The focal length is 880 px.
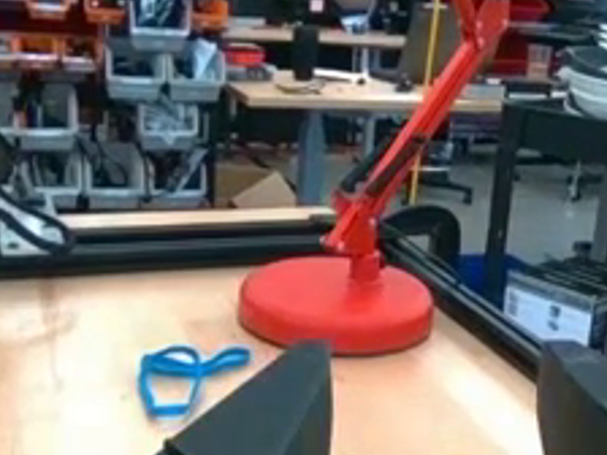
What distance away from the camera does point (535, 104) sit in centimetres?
204.6

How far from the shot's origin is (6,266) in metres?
0.713

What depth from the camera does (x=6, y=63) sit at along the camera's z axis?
2186 millimetres

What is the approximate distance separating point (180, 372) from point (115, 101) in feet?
5.811

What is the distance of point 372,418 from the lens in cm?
52.0

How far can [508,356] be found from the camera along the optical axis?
60.7cm

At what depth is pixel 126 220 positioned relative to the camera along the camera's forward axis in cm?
83.3

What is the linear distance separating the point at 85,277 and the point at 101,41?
5.304ft

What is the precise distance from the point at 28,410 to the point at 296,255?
0.326m

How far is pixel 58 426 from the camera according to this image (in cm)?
49.4

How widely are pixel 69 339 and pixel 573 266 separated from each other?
185.8 centimetres

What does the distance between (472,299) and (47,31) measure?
1851mm

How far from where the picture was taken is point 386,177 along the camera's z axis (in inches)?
26.03

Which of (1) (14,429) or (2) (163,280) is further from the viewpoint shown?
(2) (163,280)

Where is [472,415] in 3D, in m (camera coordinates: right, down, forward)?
(0.103, 0.114, 0.529)

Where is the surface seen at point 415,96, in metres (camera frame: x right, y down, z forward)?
(0.320, -0.370, 2.461)

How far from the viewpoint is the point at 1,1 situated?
221.0 cm

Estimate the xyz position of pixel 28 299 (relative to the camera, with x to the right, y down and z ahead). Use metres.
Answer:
(-0.207, 0.054, 0.674)

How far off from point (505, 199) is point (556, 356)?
2.077m
